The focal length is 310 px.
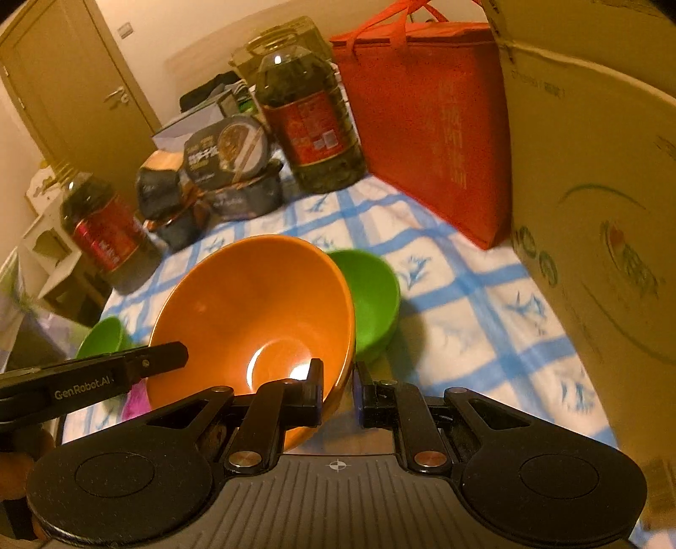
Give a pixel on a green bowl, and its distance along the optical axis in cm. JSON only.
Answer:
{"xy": [374, 296], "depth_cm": 35.4}

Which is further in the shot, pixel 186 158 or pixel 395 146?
pixel 186 158

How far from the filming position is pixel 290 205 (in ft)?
2.031

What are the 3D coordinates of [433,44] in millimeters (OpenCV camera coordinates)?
(99, -252, 236)

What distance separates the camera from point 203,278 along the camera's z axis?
0.197m

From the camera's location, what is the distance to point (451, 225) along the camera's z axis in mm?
442

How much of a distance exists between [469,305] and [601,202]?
20.3 centimetres

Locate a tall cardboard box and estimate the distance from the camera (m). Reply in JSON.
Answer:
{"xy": [592, 211], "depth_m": 0.180}

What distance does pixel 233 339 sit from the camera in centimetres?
21.0

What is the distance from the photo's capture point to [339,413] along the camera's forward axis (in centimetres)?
31.6

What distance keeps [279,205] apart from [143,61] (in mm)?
1578

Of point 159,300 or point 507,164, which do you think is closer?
point 507,164

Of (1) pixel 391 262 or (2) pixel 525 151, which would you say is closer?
(2) pixel 525 151

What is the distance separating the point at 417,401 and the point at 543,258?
0.306 meters

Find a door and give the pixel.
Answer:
[80, 85]

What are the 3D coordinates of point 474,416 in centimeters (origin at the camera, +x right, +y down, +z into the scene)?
(3.6, 3.2, 7.2)

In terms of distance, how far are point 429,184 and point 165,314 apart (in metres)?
0.392

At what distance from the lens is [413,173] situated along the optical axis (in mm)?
458

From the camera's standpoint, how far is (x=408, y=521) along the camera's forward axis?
41 mm

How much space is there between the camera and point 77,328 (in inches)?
31.87
